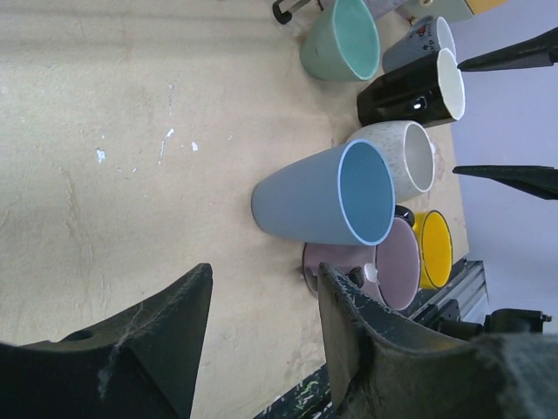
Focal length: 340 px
Give the position of the green mug in the camera frame (x right, y down, z forward), in cm. -> (5.5, -15.3, 32.3)
Assuming the axes x right, y down, z forward, what is the location of the blue cup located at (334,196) in cm relative to the camera? -> (3.3, -1.0, 22.4)
